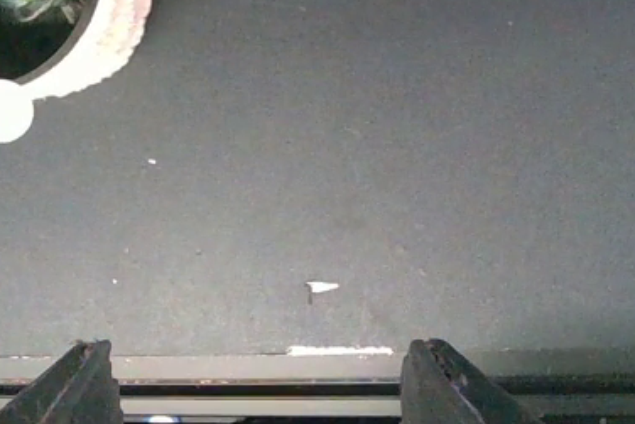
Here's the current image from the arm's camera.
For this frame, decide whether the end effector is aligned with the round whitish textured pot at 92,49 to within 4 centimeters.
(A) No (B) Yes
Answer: A
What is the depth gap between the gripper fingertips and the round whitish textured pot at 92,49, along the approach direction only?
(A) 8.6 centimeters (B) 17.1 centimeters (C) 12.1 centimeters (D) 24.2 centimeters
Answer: B
